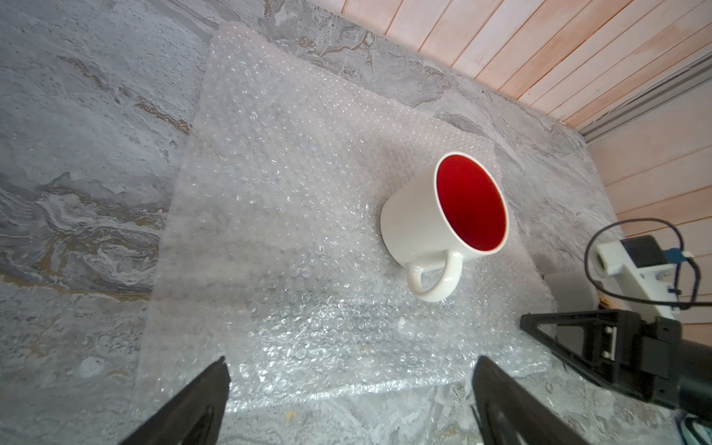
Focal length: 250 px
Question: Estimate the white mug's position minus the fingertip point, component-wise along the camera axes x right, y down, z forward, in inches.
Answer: (2.4, -1.9, 4.5)

